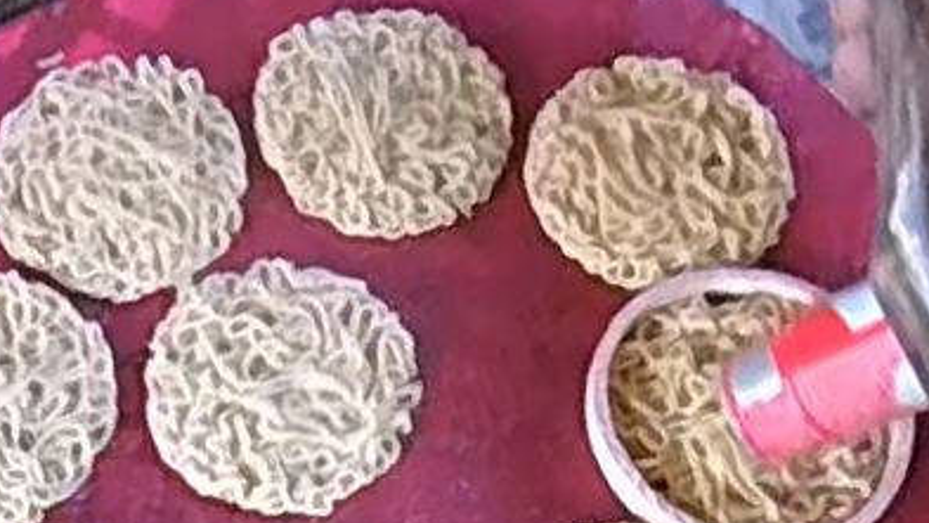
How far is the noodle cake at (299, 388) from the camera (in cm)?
42.7
